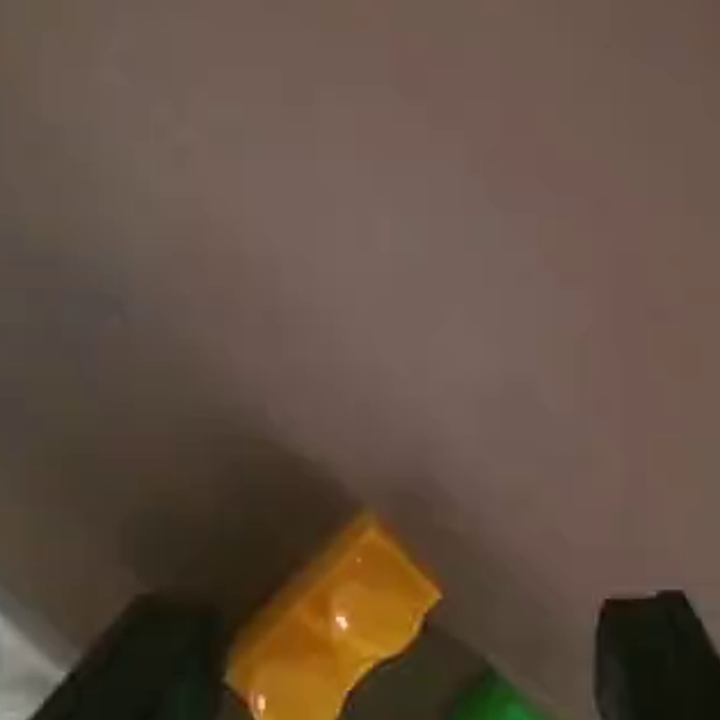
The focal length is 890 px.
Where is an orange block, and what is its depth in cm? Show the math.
Pixel: (350, 611)
Edges: (253, 714), (404, 554)
Apparent span = sqrt((404 - 253)**2 + (714 - 554)**2) = 220 px
True span ~ 6.0 cm
Distance = focal length * true span / apparent span = 890 * 6.0 / 220 = 24.3 cm
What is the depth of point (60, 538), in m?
0.28
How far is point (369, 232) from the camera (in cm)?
30.5
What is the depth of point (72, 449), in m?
0.29
